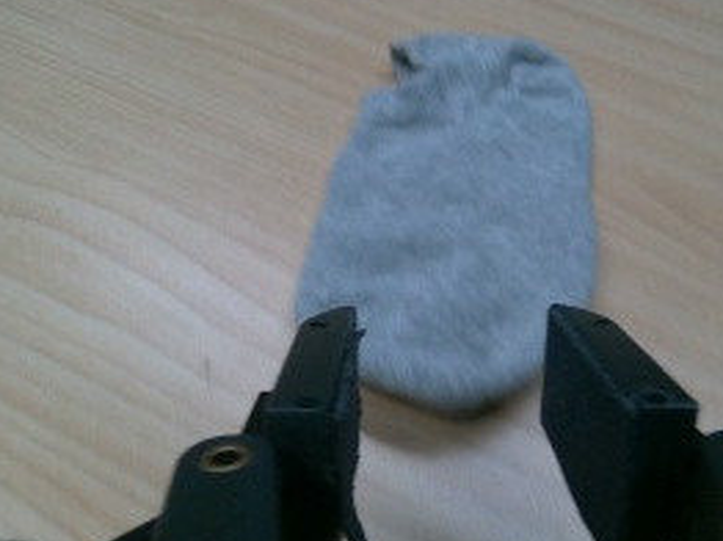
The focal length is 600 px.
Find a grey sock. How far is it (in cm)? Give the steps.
Pixel: (459, 200)
Endpoints: (329, 178), (593, 258)
Size in pixels = sqrt((593 - 329)^2 + (258 - 178)^2) = 276 px
Physical size: about 8.5 cm
Distance = focal length * physical size / size in pixels = 600 * 8.5 / 276 = 18.5 cm
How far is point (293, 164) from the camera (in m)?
0.199
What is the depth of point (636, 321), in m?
0.170
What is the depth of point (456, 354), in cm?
14.7
